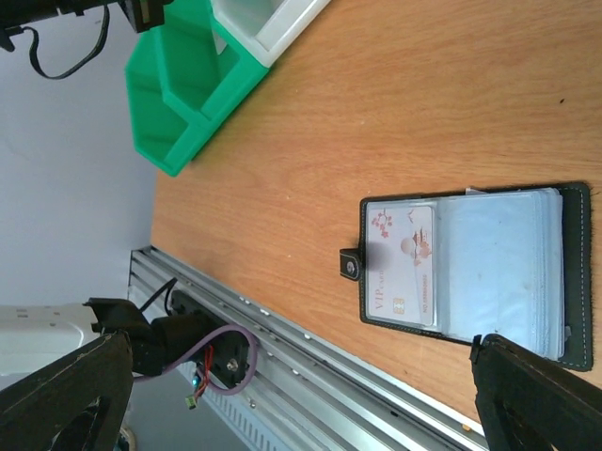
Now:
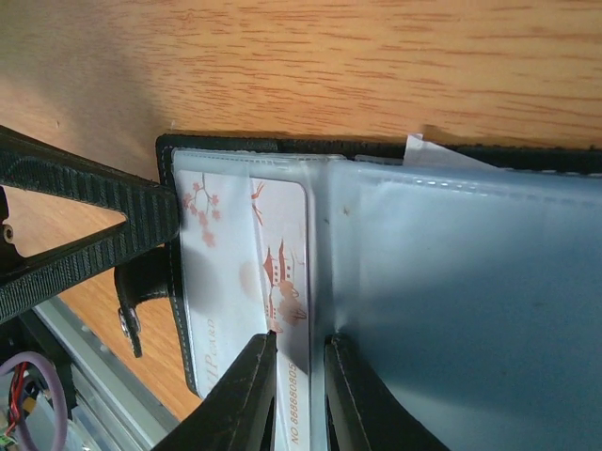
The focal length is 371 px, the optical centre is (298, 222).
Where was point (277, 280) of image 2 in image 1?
[419, 242]
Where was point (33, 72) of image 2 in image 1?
[277, 174]
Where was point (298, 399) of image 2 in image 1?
[426, 290]
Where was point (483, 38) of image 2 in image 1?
[485, 163]
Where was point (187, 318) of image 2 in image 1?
[366, 277]
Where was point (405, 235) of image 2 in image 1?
[466, 213]
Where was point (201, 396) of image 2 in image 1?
[369, 315]
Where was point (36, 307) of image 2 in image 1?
[223, 313]
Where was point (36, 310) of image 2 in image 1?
[223, 315]
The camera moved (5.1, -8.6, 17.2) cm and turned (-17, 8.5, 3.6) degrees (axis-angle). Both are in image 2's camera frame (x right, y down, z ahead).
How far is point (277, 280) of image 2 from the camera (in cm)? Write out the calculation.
In image 1: (419, 242)
Lens distortion: small
With the camera's turn undone = (419, 242) rotated by (17, -8.5, -3.6) degrees = (360, 125)
Disparity in y = 125 - 280 = -155 px
Pixels from centre = 125 - 222 = -97 px
Depth = (focal length * move down - pixels from centre * move ahead) / disparity = (371 * (-8.6) - (-97) * 17.2) / (-155) = (-3190.6 - (-1668.4)) / (-155) = -1522.2 / (-155) = 9.8 cm
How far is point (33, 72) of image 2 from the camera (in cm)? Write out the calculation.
In image 1: (277, 174)
Lens distortion: small
With the camera's turn undone = (277, 174) rotated by (17, -8.5, -3.6) degrees = (209, 55)
Disparity in x = 209 - 33 = 176 px
Pixels from centre = 209 - 298 = -89 px
Depth = (focal length * move right - pixels from centre * move ahead) / disparity = (371 * 5.1 - (-89) * 17.2) / 176 = (1892.1 - (-1530.8)) / 176 = 3422.9 / 176 = 19.4 cm
